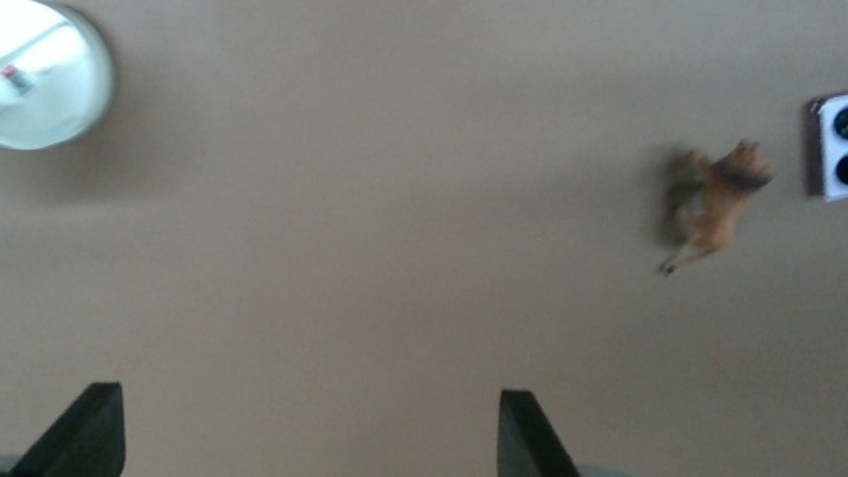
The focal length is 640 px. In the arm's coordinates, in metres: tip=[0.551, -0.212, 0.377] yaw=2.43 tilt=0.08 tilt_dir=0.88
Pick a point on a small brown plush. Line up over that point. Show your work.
Small brown plush: pixel (732, 178)
Where the gripper would land: (339, 181)
Error right in the image ≈ 0.302 m
Error up in the image ≈ 0.006 m
Image right, in the arm's axes = (cos(yaw), sin(yaw)) = (cos(2.43), sin(2.43)) = (-0.757, 0.653)
Image up, in the arm's axes = (-sin(yaw), cos(yaw)) = (-0.653, -0.757)
Move = error right × image right + error up × image up = 0.302 × (-0.757, 0.653) + 0.006 × (-0.653, -0.757) = (-0.233, 0.193) m
Goal = tip + move = (0.551, -0.212) + (-0.233, 0.193) = (0.318, -0.019) m
Distance to move = √((-0.233)² + 0.193²) = 0.303 m
Lined up before moving (within 0.02 m)? 0.303 ≥ 0.02, so no
